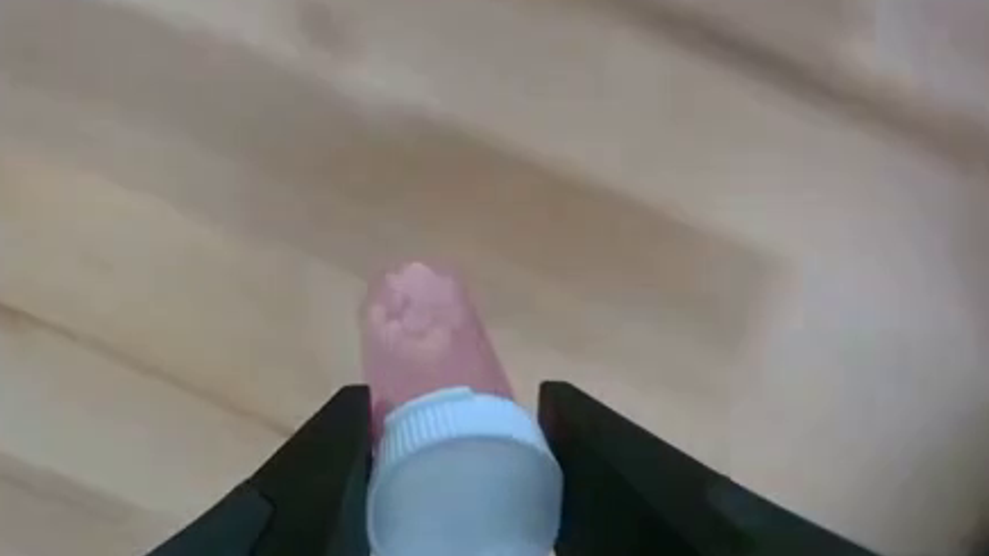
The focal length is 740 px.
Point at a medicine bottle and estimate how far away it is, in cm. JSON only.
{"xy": [450, 450], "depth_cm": 8.7}
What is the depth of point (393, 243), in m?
0.194
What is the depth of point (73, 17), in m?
0.191
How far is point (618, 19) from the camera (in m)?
0.169
